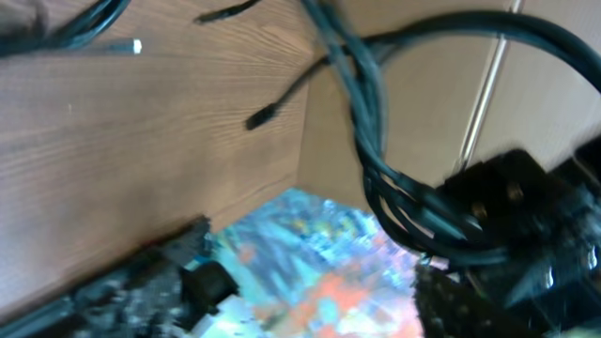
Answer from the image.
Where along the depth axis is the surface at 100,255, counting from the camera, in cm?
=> 42.3 cm.
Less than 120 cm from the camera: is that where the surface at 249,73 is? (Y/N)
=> Y.
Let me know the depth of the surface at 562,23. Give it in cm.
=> 59.5 cm.
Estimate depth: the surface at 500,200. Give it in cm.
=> 17.6 cm.
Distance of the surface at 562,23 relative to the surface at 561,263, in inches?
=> 26.9 in.
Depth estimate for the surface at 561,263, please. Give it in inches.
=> 5.6 in.
